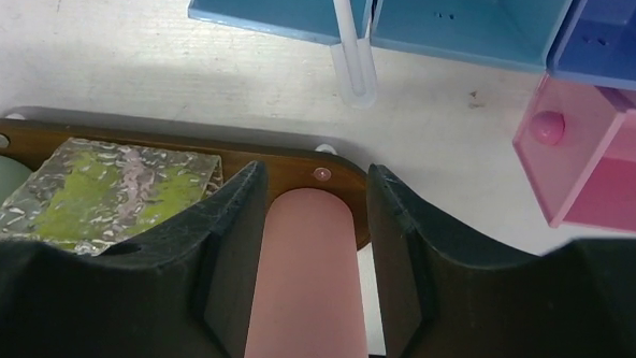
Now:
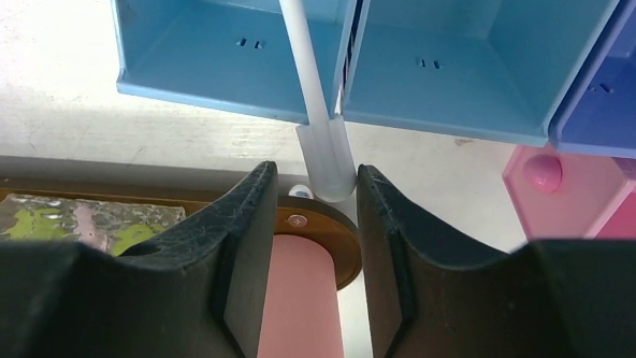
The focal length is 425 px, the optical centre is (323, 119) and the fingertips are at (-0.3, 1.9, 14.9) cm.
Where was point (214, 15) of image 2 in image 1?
out of view
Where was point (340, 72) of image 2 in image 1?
[369, 9]
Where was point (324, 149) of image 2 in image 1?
[353, 64]
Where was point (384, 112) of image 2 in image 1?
[403, 40]
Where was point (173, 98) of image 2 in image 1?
[230, 21]
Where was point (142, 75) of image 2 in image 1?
[208, 4]
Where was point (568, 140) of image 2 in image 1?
[564, 69]
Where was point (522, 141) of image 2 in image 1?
[524, 71]
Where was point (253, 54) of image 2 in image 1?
[295, 0]
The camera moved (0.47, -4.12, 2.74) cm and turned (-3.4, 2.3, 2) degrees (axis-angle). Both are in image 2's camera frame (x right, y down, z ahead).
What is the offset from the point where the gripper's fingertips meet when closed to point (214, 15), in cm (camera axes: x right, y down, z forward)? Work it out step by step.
Match in image 1: out of view, so can't triangulate
Depth by eye ≈ 18.6 cm
Right of the camera = (x - centre x) * depth / focal length = (214 - 323) * 18.6 / 425 = -4.8 cm
Down from the camera = (y - centre y) * depth / focal length = (15 - 119) * 18.6 / 425 = -4.6 cm
From the fingertips = (right, down, depth) - fingertips = (-4.8, -4.6, 18.6) - (-0.3, 1.9, 14.9) = (-4.5, -6.5, 3.7) cm
Would the fingertips close on that exact spot? no
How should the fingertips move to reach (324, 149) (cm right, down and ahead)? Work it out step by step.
Match in image 1: (353, 64)
Lens distortion: small
Corrected for the turn = (353, 64) rotated by (3.4, -2.3, -2) degrees = (334, 38)
Disparity in y = 38 - 149 = -111 px
Pixels from centre = 38 - 119 = -81 px
Depth = (focal length * move down - pixels from centre * move ahead) / disparity = (425 * (-4.12) - (-81) * 2.74) / (-111) = (-1751 - (-221.94)) / (-111) = -1529.06 / (-111) = 13.8 cm
Right of the camera = (x - centre x) * depth / focal length = (324 - 323) * 13.8 / 425 = 0.0 cm
Down from the camera = (y - centre y) * depth / focal length = (149 - 119) * 13.8 / 425 = 1.0 cm
From the fingertips = (right, down, depth) - fingertips = (0.0, 1.0, 13.8) - (-0.3, 1.9, 14.9) = (0.3, -0.9, -1.1) cm
Would the fingertips close on that exact spot? maybe
